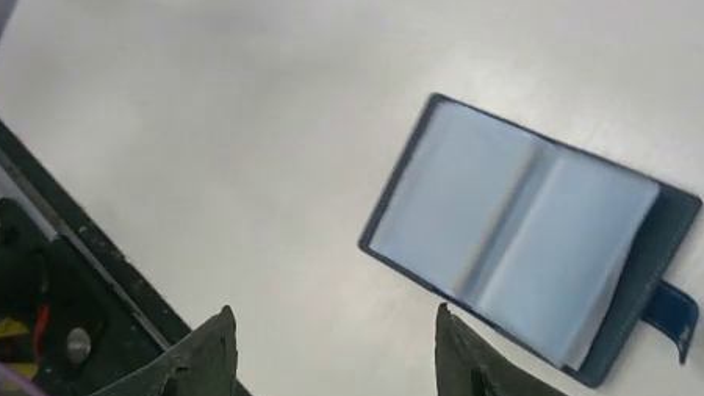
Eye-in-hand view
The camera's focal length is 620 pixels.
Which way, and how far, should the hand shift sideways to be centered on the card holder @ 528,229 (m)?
Right: 0.093 metres.
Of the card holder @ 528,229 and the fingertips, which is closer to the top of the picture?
The card holder @ 528,229.
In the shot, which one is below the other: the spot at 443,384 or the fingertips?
The spot at 443,384.
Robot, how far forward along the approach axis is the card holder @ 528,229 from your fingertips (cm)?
12.8 centimetres.
